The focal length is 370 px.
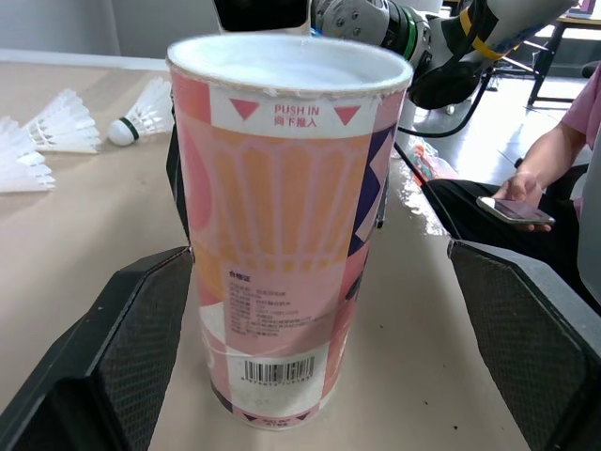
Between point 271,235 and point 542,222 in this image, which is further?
point 542,222

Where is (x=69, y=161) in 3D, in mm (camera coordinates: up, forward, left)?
(61, 341, 215)

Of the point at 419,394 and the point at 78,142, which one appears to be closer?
the point at 419,394

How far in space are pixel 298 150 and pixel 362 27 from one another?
270mm

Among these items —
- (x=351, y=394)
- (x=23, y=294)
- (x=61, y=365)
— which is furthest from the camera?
(x=23, y=294)

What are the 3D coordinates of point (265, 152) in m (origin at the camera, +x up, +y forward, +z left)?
(0.017, 0.084, 0.008)

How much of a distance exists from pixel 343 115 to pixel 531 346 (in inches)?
2.31

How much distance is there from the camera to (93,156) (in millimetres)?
352

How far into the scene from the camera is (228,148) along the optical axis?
0.085 m

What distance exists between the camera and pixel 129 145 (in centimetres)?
37.8

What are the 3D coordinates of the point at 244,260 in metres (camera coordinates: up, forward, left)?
(-0.010, 0.103, 0.016)

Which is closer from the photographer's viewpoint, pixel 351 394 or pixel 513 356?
pixel 513 356

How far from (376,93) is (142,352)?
0.235ft

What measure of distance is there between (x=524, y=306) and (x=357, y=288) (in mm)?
65

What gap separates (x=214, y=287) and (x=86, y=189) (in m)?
0.246

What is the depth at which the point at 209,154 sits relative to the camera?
0.291 feet

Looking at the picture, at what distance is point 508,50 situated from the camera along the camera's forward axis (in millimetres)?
308

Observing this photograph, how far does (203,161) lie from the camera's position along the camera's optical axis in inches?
3.59

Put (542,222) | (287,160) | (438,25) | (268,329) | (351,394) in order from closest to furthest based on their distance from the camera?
(287,160)
(268,329)
(351,394)
(438,25)
(542,222)

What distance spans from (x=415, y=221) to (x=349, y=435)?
18.4cm

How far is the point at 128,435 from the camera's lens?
6.3 cm

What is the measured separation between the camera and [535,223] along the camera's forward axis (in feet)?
2.239

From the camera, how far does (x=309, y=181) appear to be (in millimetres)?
88
